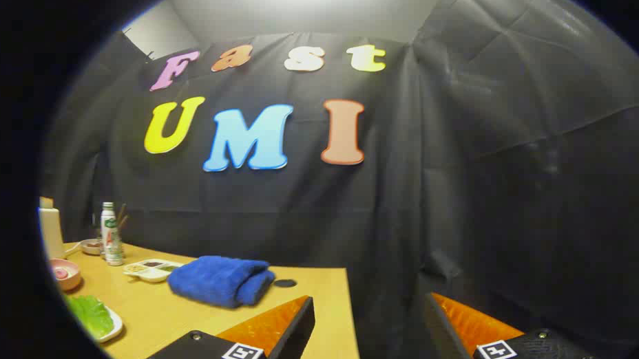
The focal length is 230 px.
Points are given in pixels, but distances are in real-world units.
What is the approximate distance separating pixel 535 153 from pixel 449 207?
0.307 m

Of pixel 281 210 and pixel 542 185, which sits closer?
pixel 542 185

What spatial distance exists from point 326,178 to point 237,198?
29.9 centimetres

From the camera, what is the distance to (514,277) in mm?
326

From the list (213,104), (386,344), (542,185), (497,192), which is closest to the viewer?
(542,185)

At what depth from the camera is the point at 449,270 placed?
49.9 centimetres

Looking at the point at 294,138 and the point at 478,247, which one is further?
the point at 294,138

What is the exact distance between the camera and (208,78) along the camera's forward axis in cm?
86.2

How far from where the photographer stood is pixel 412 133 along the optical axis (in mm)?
667

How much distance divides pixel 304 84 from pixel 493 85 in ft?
2.066

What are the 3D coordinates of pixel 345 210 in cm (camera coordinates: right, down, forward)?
(7.9, 11.1, 68.9)

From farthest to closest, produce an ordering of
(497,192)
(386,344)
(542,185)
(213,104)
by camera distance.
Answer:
1. (213,104)
2. (386,344)
3. (497,192)
4. (542,185)

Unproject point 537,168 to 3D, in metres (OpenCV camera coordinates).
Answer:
(0.488, -0.055, 0.338)

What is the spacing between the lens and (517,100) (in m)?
0.428

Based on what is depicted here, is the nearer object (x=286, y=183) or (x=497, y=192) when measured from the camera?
(x=497, y=192)

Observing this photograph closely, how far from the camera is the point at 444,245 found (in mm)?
543

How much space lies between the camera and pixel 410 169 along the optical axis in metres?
0.657

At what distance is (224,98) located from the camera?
32.07 inches

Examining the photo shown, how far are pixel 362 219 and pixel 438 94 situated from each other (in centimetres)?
51.8

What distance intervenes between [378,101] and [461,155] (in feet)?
1.144

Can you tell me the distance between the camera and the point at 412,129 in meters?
0.668

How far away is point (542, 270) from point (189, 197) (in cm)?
107.6

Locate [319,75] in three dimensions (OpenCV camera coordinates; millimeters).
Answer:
(-24, -442, 753)
